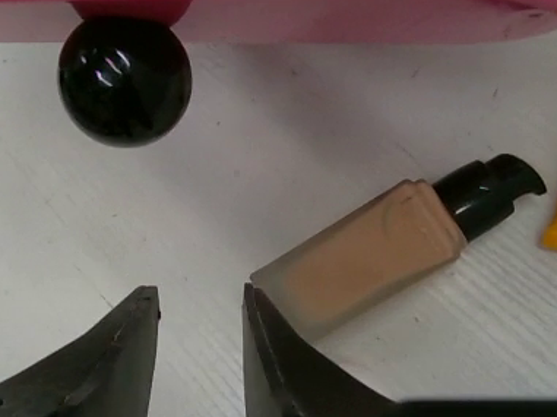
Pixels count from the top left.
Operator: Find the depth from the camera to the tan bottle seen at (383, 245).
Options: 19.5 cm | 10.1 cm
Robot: 19.5 cm
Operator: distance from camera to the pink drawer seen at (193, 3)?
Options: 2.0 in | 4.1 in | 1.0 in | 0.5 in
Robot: 4.1 in
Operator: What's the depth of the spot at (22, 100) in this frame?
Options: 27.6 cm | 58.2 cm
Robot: 27.6 cm
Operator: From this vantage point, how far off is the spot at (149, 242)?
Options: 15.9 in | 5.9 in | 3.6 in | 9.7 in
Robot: 9.7 in
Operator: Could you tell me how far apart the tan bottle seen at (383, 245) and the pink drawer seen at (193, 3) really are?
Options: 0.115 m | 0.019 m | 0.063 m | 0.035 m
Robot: 0.115 m
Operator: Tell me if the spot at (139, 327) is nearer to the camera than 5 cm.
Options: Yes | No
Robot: No
